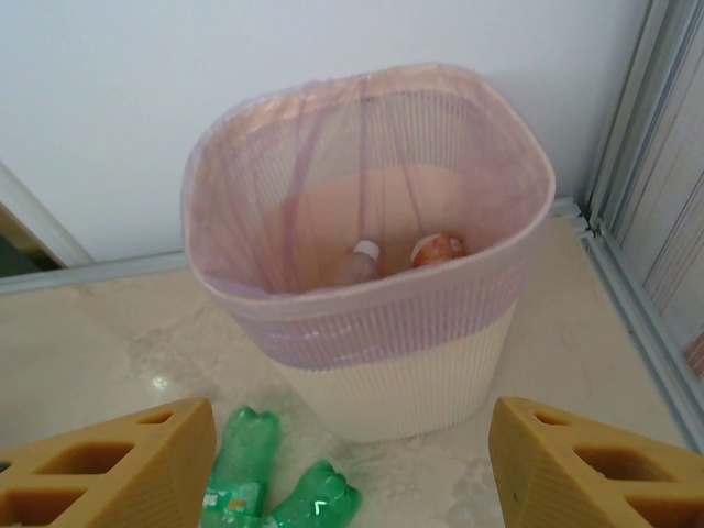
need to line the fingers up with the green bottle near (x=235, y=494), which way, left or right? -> left
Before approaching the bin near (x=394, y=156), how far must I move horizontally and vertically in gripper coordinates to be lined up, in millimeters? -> right: 42 millimeters / down: 34 millimeters
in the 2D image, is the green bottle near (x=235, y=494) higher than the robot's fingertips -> no
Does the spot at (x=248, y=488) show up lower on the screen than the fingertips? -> yes
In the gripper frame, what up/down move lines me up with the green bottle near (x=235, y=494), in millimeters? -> down: 314 millimeters
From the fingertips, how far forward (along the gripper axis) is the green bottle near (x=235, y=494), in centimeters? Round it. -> 20 centimeters
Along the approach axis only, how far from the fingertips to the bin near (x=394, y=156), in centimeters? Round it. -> 39 centimeters
